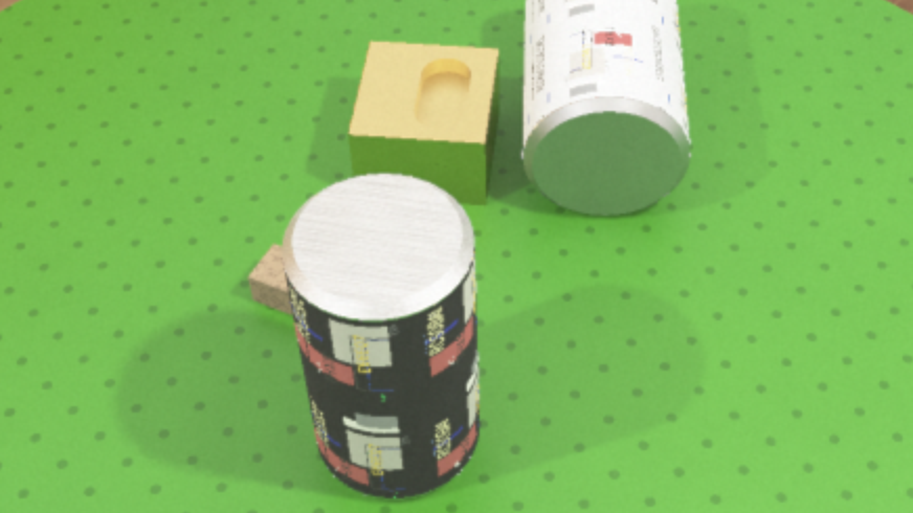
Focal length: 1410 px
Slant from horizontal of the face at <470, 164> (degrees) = 90°
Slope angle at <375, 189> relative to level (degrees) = 0°
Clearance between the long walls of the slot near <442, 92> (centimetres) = 2 centimetres
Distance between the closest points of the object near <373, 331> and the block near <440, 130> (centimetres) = 9 centimetres
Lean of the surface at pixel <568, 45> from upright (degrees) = 61°
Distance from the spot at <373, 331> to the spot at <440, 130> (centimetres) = 18 centimetres
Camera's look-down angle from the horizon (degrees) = 50°
